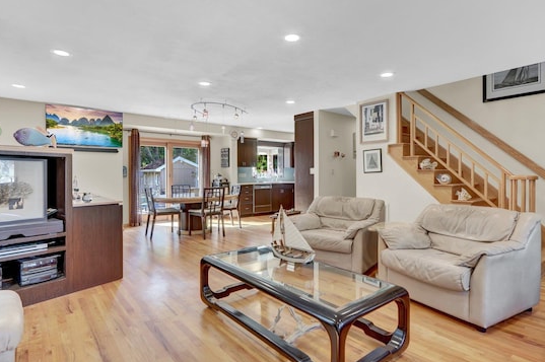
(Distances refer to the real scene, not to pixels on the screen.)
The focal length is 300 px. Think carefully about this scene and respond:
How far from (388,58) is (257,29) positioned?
5.02 ft

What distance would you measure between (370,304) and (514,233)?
5.61 ft

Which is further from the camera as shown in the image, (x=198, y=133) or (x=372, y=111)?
(x=198, y=133)

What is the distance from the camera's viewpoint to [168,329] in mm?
2367

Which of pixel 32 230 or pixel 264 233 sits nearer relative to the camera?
pixel 32 230

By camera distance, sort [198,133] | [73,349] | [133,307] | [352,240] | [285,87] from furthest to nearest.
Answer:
[198,133], [285,87], [352,240], [133,307], [73,349]

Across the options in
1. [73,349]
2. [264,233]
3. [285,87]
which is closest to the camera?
[73,349]

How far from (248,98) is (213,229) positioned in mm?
2779

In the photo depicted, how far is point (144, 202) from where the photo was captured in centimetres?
727

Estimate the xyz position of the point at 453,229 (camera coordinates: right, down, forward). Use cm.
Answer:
(181, 49, 301)

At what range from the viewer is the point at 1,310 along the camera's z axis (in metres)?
1.78

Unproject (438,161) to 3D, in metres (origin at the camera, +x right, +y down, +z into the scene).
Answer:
(2.51, -0.29, 4.51)

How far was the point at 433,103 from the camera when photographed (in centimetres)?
534

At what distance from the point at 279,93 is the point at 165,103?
2120mm

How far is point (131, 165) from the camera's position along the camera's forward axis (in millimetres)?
6858

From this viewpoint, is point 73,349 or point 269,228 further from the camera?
point 269,228

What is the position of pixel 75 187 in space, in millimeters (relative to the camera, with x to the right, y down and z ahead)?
(-2492, 74, 3877)

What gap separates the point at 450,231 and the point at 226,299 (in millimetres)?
2299

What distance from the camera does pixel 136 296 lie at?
3.00 meters

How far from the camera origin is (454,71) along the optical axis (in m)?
3.64

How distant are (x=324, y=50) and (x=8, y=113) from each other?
5274 mm

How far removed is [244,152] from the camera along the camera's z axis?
8428 mm

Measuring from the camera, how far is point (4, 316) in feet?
5.66
